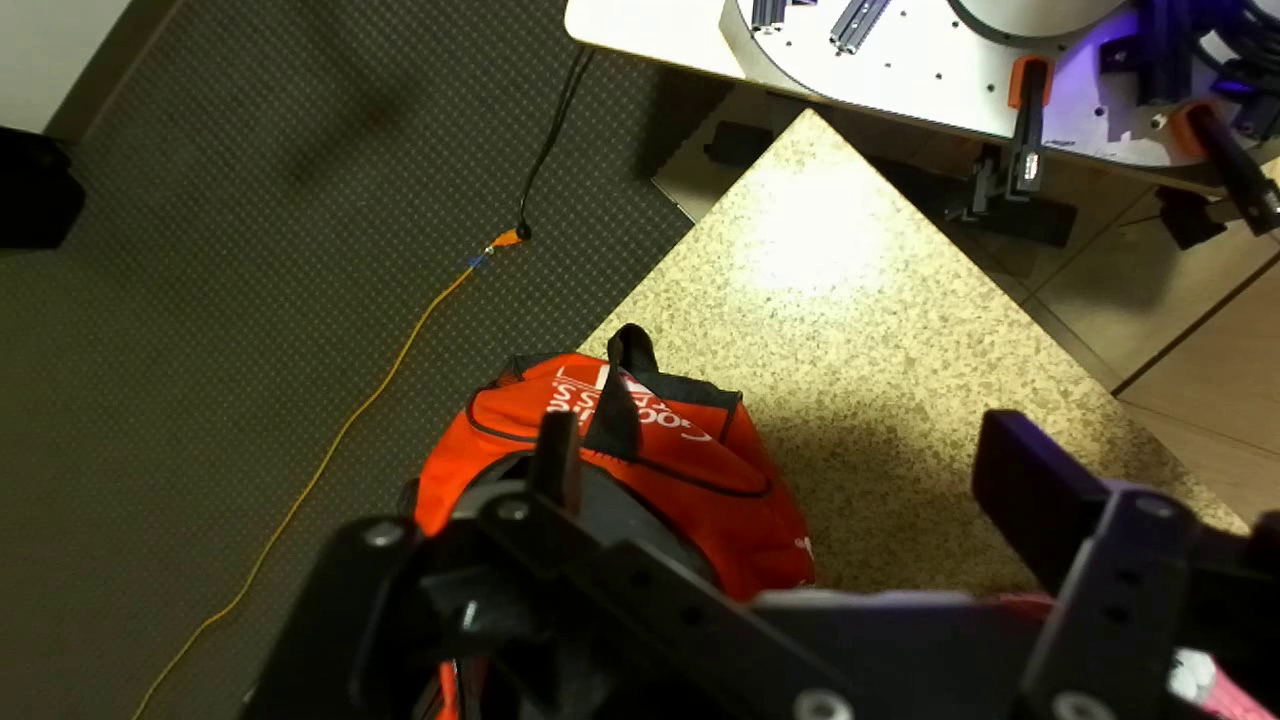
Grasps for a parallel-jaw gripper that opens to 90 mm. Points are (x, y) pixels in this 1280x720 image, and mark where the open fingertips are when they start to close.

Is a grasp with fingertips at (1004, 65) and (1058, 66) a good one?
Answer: No

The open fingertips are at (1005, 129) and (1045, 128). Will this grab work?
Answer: Yes

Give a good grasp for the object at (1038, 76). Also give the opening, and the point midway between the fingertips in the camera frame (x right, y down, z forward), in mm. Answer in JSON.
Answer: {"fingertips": [[998, 129], [1052, 129]], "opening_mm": 38, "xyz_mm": [291, -178, 563]}

